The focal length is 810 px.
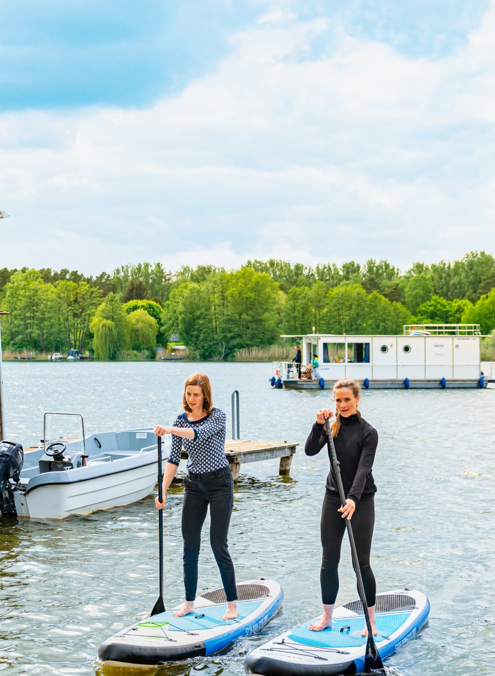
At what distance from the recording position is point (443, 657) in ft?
23.2

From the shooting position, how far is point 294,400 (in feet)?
138

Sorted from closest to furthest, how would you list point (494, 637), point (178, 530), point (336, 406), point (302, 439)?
point (336, 406), point (494, 637), point (178, 530), point (302, 439)

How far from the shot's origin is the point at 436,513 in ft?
44.9

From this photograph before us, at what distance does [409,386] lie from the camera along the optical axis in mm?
48032

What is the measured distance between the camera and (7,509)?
1246 centimetres

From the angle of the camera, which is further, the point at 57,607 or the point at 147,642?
the point at 57,607

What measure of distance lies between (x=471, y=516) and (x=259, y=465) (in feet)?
23.8

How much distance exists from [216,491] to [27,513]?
22.9 feet

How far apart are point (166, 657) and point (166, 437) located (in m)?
12.2

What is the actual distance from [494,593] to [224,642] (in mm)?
3667

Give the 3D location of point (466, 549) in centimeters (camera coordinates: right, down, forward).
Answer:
(301, 291, 1106)

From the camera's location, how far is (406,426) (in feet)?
94.7

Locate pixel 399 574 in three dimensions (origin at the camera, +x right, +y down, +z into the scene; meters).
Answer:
(1.84, 2.87, 9.79)

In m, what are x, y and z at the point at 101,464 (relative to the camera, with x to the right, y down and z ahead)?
(-2.39, 2.08, 13.26)

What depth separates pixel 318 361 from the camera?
48491mm

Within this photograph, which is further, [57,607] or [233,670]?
[57,607]

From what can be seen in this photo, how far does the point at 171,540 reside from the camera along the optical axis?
11.7 m

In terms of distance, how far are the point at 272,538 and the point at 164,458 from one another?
4373 mm

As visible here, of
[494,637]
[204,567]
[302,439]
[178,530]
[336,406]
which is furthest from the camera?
[302,439]

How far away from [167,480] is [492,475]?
42.1 feet

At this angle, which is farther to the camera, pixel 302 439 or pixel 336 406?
pixel 302 439

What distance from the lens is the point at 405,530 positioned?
12.3 metres
